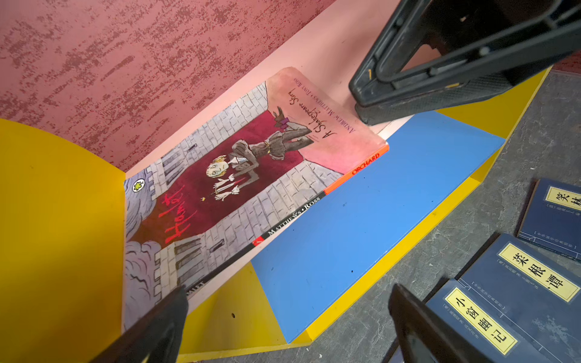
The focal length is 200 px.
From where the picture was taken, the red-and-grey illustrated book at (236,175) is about 0.164 metres away.
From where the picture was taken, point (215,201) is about 0.159 metres away.
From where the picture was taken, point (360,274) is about 0.338 metres away.
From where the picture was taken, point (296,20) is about 0.470 metres away.
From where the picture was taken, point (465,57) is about 0.080 metres away.
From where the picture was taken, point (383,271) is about 0.445 metres away.
